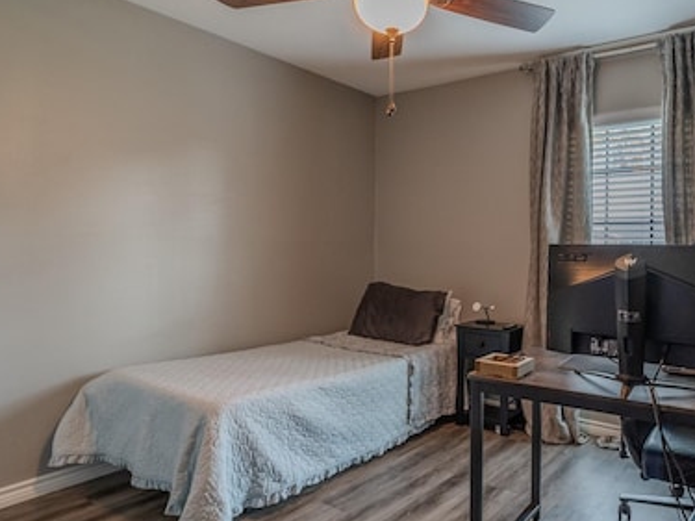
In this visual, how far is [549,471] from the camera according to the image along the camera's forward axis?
273 cm

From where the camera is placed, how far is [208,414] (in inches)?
89.6

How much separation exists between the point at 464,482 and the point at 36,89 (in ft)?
9.78

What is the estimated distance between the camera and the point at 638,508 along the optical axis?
2.22 meters

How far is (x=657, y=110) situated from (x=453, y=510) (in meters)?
2.76

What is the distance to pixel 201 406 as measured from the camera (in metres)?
2.32

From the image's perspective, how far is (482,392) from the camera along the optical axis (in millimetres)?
1735

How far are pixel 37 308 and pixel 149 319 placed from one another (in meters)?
0.56

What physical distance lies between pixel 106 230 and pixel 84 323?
52 centimetres

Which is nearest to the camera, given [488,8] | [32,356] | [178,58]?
[488,8]

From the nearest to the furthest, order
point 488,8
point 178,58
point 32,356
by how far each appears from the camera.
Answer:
1. point 488,8
2. point 32,356
3. point 178,58

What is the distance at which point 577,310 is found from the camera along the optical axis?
166 centimetres

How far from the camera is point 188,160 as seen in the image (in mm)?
3447

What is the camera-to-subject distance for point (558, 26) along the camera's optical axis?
3.07 m

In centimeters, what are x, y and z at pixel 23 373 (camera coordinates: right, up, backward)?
(-159, -58, -280)

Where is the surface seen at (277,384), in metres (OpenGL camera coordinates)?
(-0.34, -0.63, -2.61)

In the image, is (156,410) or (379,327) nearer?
(156,410)

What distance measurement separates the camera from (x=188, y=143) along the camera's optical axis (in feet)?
11.3

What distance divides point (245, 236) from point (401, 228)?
4.60 ft

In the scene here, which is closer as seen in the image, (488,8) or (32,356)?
(488,8)

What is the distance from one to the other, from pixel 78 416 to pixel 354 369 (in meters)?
1.45

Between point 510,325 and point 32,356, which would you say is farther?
point 510,325

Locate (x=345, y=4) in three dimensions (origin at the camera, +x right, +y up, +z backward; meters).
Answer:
(0.02, 1.41, -2.98)
